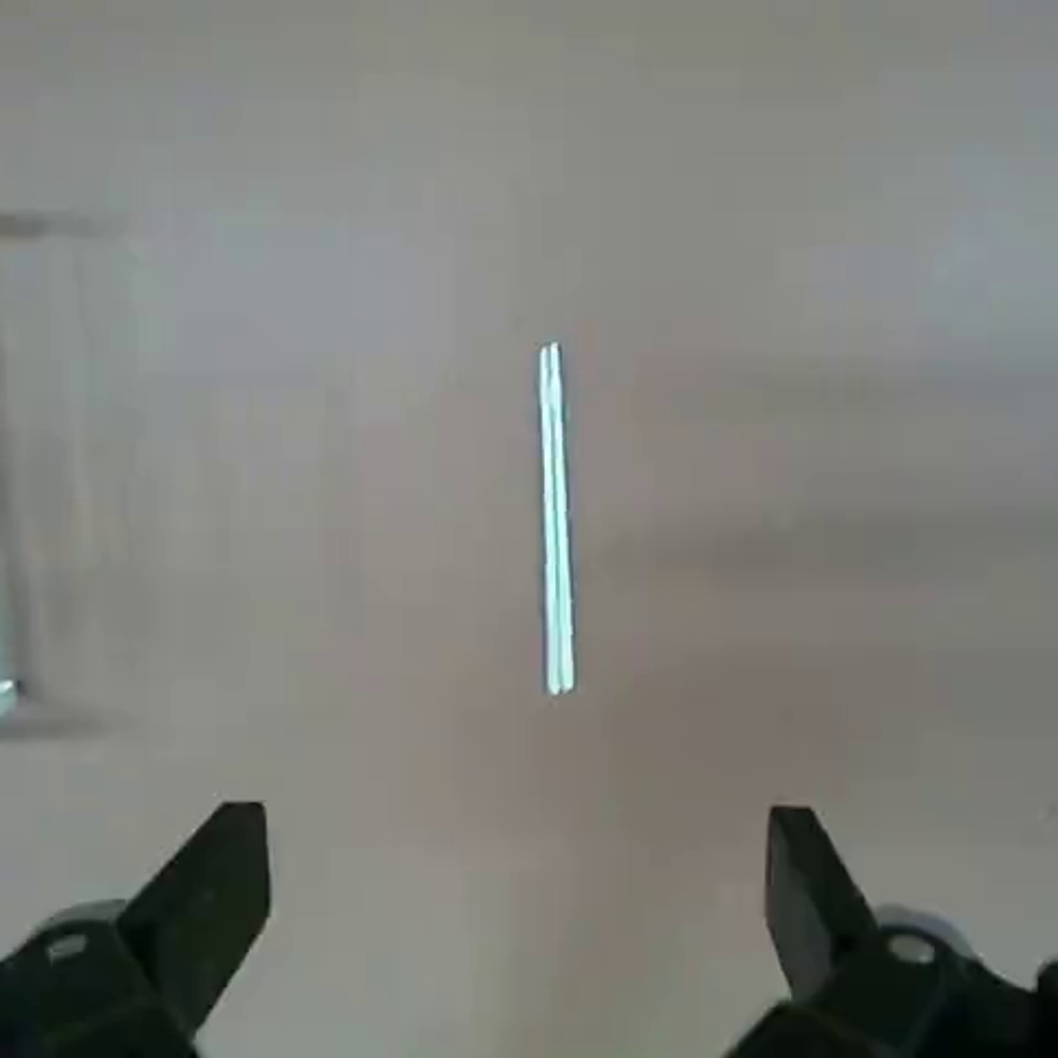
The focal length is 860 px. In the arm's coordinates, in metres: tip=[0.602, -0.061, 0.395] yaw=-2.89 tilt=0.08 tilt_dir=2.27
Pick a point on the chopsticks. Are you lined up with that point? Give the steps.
Chopsticks: at (554, 519)
Going straight down, the gripper lands at: (543, 495)
Gap right in the image ≈ 0.007 m
Gap up in the image ≈ -0.016 m
Image right, in the arm's axes = (cos(yaw), sin(yaw)) = (cos(-2.89), sin(-2.89)) = (-0.969, -0.249)
Image up, in the arm's axes = (-sin(yaw), cos(yaw)) = (0.249, -0.969)
Move = gap right · image right + gap up · image up = 0.007 · (-0.969, -0.249) + (-0.016) · (0.249, -0.969) = (-0.011, 0.014) m
Goal = tip + move = (0.602, -0.061) + (-0.011, 0.014) = (0.591, -0.047) m
Distance to move = √((-0.011)² + 0.014²) = 0.018 m
Lined up (within 0.02 m)? 0.018 < 0.02, so yes
